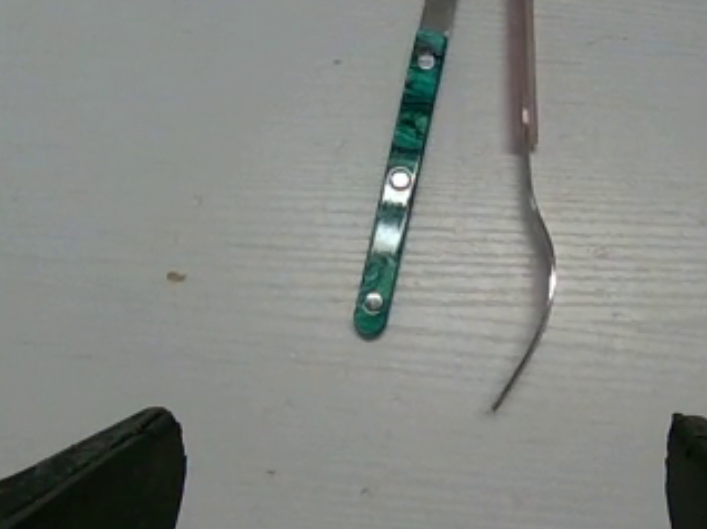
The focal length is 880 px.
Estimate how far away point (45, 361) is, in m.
0.314
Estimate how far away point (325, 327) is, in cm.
31.9
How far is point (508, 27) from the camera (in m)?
0.336
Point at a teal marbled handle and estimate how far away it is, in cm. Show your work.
Location: (427, 63)
Opposite edges: (367, 337), (433, 31)
Apparent size = sqrt((433 - 367)^2 + (337 - 31)^2) = 313 px
True size ≈ 11.6 cm
Depth = focal length * true size / apparent size = 880 * 11.6 / 313 = 32.6 cm
